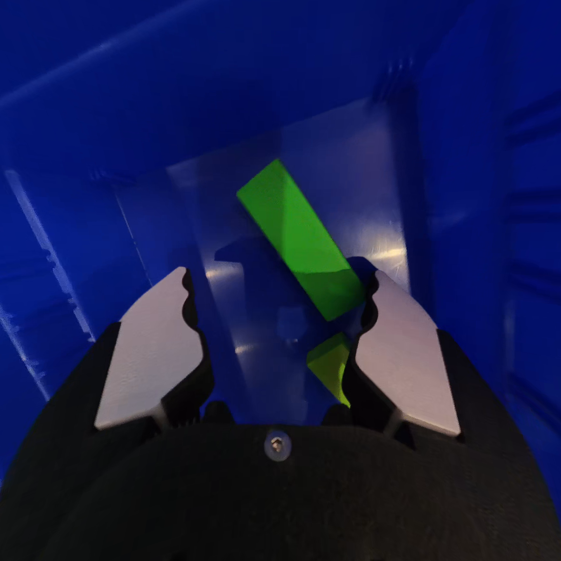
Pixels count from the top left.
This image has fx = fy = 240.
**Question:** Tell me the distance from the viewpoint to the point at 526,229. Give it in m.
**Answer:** 0.07 m

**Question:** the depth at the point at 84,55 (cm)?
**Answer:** 6 cm

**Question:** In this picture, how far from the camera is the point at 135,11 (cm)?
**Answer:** 6 cm

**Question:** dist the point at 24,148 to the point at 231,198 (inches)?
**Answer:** 3 in

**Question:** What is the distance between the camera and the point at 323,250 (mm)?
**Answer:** 122 mm

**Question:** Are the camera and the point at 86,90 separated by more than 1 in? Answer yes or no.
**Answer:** yes

